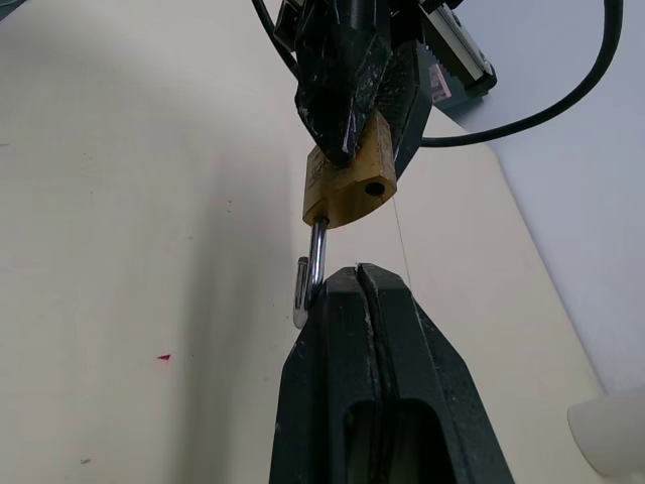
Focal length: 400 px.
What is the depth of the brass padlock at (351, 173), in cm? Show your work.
True span ≈ 2.7 cm
Edges: (303, 204), (391, 149)
Span in the image = √((391 − 303)² + (204 − 149)²) = 104 px
Depth = focal length × true span / span in the image = 400 × 2.7 / 104 = 10.4 cm
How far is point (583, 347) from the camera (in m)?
0.544
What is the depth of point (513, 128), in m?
0.177
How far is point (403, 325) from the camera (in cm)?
6.8
